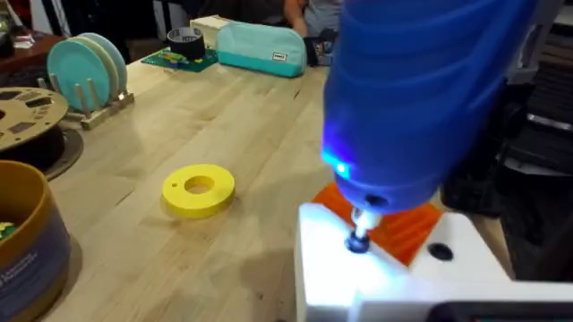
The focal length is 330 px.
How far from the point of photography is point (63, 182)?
1.398 ft

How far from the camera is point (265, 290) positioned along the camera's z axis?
315 millimetres

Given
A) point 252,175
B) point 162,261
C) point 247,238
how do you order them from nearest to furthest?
point 162,261, point 247,238, point 252,175

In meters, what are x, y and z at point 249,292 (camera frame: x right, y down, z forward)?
(-0.033, 0.123, 0.313)

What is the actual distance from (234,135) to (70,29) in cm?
215.8

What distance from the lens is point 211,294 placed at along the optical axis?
0.309 m

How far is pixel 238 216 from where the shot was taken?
39.4cm

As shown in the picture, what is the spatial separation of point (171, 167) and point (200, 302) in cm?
22.0

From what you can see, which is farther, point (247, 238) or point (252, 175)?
point (252, 175)

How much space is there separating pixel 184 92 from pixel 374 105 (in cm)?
64.4

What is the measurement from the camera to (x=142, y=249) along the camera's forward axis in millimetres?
347

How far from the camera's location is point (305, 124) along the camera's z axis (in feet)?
1.929

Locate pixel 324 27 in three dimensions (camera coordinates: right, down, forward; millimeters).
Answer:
(191, -647, 1538)

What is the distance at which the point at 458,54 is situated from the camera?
74 millimetres

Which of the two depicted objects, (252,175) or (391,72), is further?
(252,175)

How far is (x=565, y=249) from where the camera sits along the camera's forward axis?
0.240 metres

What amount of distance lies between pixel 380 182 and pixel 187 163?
415 millimetres

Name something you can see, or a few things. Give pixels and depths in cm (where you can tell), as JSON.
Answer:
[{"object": "blue light", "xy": [340, 168]}, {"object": "yellow disc", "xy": [198, 189], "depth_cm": 42.6}, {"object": "white holder", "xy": [376, 277]}, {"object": "bucket", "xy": [32, 241], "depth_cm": 24.7}, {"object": "screwdriver", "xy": [421, 89], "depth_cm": 7.9}]
